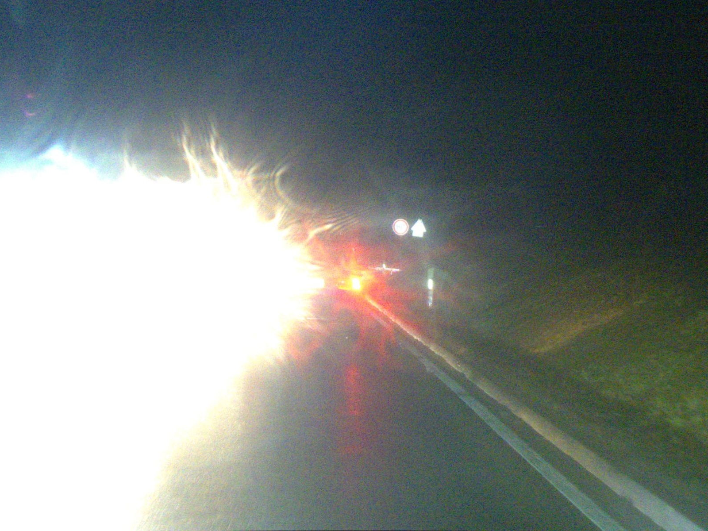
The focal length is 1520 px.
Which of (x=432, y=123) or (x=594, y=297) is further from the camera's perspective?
(x=432, y=123)

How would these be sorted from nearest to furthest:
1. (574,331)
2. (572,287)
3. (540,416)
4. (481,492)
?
(481,492)
(540,416)
(574,331)
(572,287)

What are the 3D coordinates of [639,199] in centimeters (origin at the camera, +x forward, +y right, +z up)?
(3014, 567, 130)

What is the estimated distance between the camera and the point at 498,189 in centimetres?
5646

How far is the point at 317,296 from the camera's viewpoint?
22.5 meters

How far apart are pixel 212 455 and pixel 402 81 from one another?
37537 millimetres

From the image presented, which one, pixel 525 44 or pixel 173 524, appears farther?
pixel 525 44

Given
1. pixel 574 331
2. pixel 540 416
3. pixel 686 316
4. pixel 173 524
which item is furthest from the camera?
pixel 574 331

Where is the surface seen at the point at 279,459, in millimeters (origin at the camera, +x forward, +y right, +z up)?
(10710, -524, -1359)

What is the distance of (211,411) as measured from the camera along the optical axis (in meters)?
13.7

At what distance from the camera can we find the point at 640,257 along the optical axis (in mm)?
26379

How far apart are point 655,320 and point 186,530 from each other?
461 inches

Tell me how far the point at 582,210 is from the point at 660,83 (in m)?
8.30

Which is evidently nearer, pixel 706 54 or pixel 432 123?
pixel 706 54

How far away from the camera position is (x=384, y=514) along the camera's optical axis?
866 centimetres

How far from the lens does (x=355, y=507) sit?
357 inches

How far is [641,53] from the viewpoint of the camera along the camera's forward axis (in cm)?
2852

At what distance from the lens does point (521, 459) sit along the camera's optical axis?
10941mm

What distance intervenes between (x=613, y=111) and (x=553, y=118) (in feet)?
7.31

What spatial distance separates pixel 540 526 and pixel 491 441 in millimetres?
3437

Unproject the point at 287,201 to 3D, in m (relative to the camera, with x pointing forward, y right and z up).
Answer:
(22.53, -0.99, 0.95)

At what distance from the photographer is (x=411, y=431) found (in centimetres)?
1267

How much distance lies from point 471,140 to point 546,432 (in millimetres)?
44061
